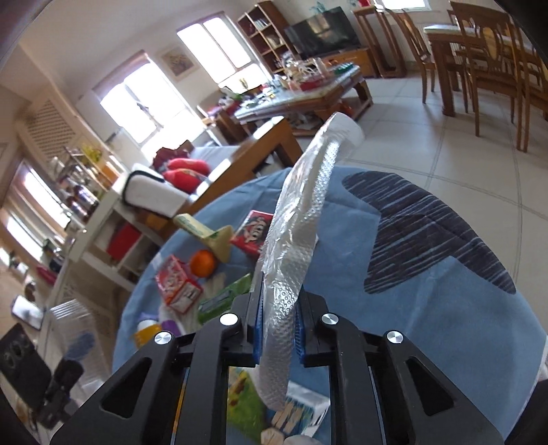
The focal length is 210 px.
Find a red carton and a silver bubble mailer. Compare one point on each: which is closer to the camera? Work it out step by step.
Red carton: at (244, 235), depth ~ 23.9 cm
Silver bubble mailer: at (286, 257), depth ~ 9.7 cm
Comparison: 9.7 < 23.9
Answer: silver bubble mailer
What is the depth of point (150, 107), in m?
2.52
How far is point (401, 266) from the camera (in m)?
0.15
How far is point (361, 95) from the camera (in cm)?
176.1
